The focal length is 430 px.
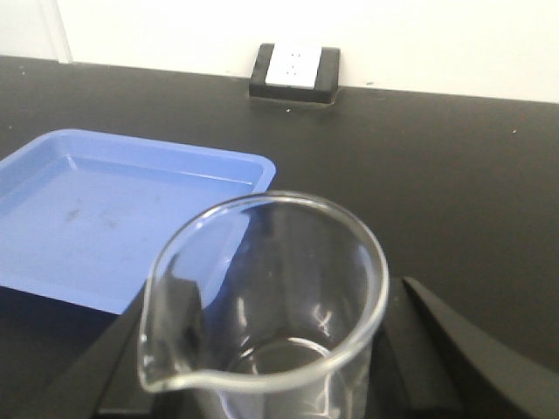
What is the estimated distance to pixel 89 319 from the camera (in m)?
0.374

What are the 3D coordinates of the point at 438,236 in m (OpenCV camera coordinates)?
(0.171, 0.044, 0.463)

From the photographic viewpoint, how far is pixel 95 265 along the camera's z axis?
42.7cm

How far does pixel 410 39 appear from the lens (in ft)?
2.439

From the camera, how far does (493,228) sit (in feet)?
1.550

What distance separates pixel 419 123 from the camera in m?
0.681

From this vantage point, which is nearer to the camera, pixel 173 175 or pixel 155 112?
pixel 173 175

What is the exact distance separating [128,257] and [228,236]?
1.128 ft

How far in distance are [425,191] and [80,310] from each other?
398 millimetres

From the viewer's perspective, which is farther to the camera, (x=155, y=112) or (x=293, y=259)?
(x=155, y=112)

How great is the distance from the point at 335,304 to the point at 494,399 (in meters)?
0.057

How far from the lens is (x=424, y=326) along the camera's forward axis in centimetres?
9.3

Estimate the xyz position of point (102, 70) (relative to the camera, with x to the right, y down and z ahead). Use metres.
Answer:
(-0.356, -0.254, 0.880)

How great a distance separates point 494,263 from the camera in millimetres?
429

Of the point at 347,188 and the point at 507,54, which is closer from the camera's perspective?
the point at 347,188

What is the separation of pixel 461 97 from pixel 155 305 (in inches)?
30.48

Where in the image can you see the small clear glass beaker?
[266,298]

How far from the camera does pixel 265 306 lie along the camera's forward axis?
0.128 metres
